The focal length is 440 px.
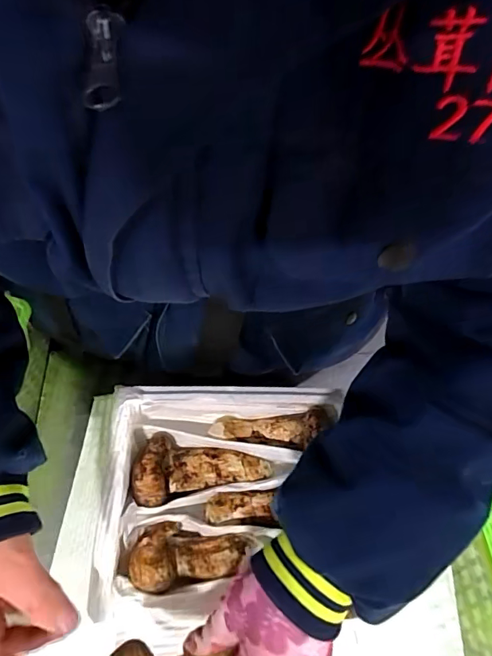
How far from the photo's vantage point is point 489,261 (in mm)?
189

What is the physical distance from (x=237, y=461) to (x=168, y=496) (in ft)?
0.225

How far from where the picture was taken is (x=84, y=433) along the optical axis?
522 millimetres

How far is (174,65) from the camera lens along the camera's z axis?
0.121 m

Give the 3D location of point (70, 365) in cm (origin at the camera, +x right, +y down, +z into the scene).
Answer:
(-21.7, 4.6, 54.8)

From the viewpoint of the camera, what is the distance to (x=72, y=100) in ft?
0.456

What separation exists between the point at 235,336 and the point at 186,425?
116 mm

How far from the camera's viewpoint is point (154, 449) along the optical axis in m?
0.399

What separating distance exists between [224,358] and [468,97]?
0.313 m

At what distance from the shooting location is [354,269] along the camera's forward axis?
19.4 cm

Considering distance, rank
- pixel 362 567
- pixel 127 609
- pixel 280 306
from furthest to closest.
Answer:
1. pixel 127 609
2. pixel 362 567
3. pixel 280 306

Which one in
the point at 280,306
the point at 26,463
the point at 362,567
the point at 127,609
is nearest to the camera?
the point at 280,306

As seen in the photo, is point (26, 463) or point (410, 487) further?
point (26, 463)

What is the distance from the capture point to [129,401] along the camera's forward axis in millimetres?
411

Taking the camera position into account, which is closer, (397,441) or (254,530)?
(397,441)

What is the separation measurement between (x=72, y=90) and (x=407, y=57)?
104 millimetres

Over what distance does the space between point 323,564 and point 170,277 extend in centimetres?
18.8

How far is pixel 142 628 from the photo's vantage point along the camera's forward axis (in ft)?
1.231

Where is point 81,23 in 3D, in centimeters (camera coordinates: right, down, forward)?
(-4.6, -8.6, 12.5)

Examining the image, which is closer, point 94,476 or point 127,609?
point 127,609

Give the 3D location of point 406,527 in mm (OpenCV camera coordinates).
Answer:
(88, 109, 243)

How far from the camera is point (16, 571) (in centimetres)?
27.1
